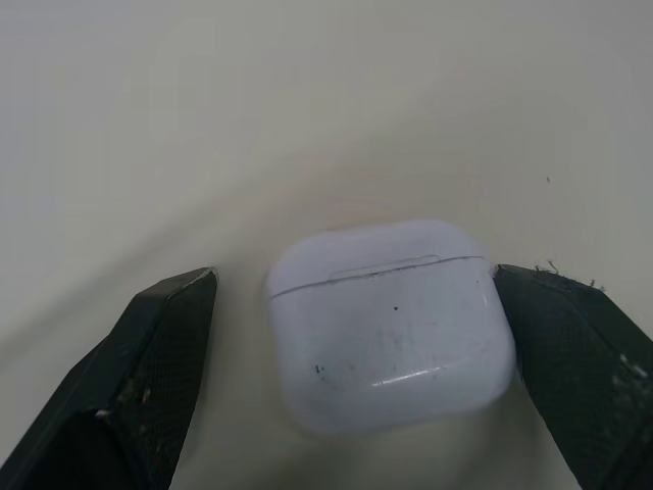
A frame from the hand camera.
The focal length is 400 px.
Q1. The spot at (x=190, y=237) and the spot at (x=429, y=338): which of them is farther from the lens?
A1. The spot at (x=190, y=237)

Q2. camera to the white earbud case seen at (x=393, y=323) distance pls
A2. ~8.2 cm

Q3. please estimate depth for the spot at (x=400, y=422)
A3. ~7.9 cm

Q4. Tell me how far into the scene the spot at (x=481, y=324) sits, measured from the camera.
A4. ~8.3 cm

